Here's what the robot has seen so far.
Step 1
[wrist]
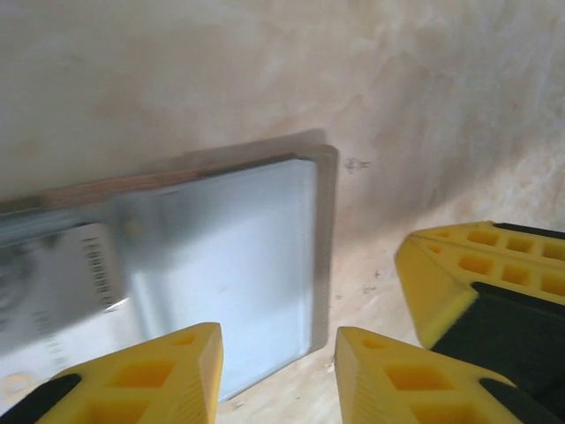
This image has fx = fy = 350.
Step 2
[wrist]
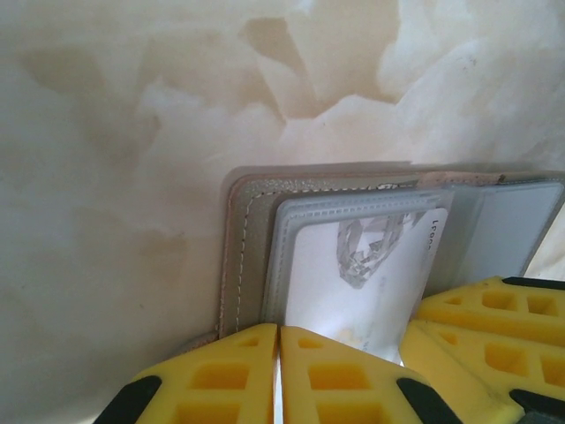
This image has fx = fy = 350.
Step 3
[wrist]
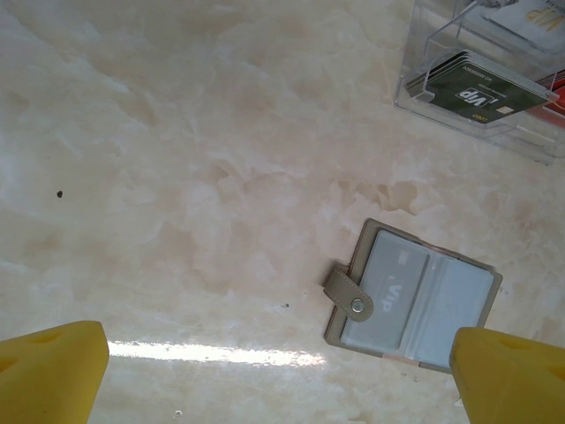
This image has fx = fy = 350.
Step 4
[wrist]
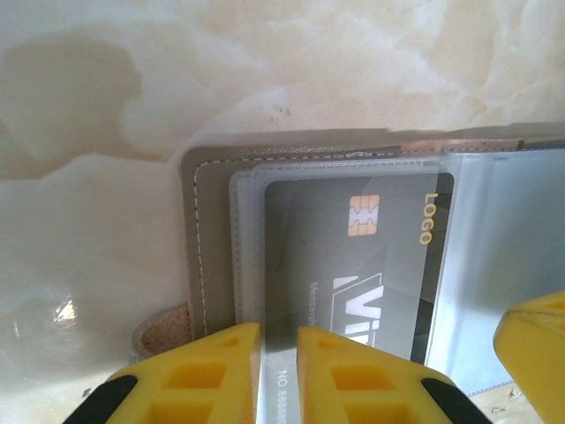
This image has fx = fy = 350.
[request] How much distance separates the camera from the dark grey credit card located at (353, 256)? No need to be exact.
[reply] 0.10 meters
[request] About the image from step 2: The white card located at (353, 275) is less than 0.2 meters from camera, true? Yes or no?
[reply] yes
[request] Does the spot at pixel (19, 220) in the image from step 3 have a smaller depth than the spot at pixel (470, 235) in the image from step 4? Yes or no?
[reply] no
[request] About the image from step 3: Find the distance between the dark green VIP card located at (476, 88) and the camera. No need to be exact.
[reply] 0.26 meters
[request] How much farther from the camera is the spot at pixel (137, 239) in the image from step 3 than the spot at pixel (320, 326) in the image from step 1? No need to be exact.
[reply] 0.05 meters
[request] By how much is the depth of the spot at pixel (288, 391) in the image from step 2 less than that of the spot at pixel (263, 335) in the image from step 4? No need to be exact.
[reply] 0.04 meters
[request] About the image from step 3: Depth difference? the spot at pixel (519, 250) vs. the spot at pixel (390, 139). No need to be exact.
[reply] 0.06 meters
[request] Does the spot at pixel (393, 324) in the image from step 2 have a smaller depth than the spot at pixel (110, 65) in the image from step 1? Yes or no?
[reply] no
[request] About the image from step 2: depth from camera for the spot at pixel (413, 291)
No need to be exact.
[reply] 0.12 meters
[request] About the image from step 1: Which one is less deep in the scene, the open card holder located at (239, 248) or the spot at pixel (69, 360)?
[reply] the spot at pixel (69, 360)
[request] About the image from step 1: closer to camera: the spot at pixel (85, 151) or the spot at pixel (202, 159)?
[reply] the spot at pixel (85, 151)
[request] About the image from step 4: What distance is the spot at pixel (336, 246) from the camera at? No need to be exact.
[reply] 0.10 meters
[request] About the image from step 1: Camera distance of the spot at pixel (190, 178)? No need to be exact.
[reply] 0.11 meters
